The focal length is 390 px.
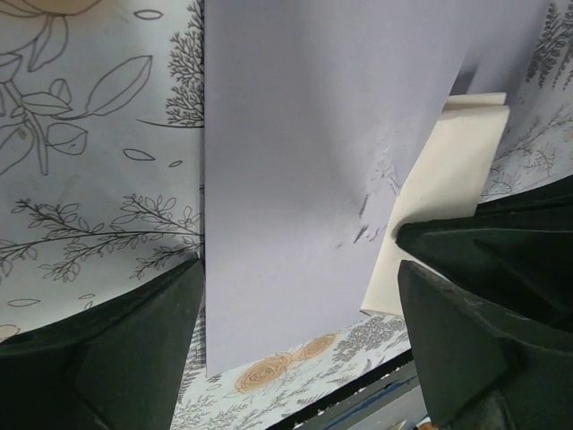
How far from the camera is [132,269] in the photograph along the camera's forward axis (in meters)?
0.137

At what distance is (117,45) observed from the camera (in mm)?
90

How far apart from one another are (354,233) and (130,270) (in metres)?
0.104

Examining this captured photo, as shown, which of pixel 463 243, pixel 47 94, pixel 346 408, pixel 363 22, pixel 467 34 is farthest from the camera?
pixel 346 408

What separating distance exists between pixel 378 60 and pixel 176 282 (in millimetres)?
97

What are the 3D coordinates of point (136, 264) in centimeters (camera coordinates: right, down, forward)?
(-5.2, 1.7, 13.7)

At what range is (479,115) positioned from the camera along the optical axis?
152 mm

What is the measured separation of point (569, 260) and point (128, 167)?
0.178 metres

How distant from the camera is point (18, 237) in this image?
0.109 meters

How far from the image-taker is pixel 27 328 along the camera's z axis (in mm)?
132

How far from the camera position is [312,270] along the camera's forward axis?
0.195 meters

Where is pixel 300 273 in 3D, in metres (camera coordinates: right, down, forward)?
(0.007, 0.029, 0.191)

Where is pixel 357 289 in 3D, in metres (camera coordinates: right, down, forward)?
(0.044, 0.046, 0.234)

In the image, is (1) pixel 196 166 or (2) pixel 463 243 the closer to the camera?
(1) pixel 196 166

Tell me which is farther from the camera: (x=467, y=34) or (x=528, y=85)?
(x=528, y=85)

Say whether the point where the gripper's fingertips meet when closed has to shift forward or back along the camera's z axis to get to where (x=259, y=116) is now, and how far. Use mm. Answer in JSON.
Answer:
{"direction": "back", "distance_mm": 28}

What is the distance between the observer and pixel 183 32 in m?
0.095

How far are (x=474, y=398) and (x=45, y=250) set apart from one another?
0.120 meters

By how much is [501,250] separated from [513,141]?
0.077 m

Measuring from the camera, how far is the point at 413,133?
0.526 ft

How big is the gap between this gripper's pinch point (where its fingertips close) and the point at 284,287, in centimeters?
4.6

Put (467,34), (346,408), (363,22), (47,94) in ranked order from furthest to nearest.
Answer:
(346,408), (467,34), (363,22), (47,94)

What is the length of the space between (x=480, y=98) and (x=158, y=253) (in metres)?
0.140

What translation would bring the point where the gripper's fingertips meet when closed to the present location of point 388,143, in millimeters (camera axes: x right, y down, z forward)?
(38, -49, 8)

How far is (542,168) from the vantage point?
0.840 ft

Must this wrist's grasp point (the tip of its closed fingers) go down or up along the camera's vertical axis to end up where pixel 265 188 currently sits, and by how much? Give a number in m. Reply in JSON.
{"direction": "up", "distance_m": 0.030}
